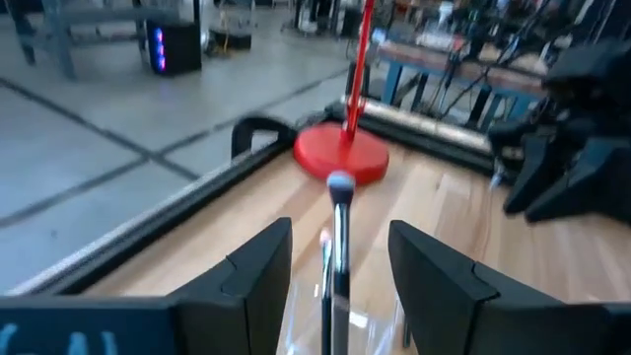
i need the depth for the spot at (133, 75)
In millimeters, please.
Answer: I'd estimate 2996 mm.
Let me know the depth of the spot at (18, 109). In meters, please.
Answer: Depth: 2.140 m.
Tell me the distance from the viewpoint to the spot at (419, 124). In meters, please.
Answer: It's about 0.668 m away.
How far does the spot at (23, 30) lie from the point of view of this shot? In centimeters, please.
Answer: Depth: 278.1 cm.
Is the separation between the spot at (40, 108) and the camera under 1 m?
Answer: no
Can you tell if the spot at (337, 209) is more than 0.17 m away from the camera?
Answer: yes
